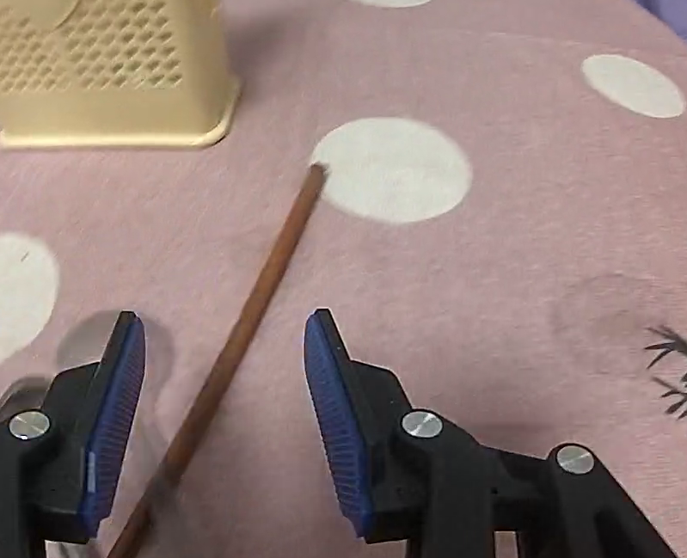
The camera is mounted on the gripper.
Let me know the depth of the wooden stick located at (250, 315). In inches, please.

7.1 in

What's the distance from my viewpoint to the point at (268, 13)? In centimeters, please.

33.2 cm

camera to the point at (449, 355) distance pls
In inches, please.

7.0 in

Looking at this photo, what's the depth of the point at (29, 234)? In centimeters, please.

20.5 cm

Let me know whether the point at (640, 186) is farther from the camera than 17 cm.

Yes

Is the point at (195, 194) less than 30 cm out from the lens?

Yes

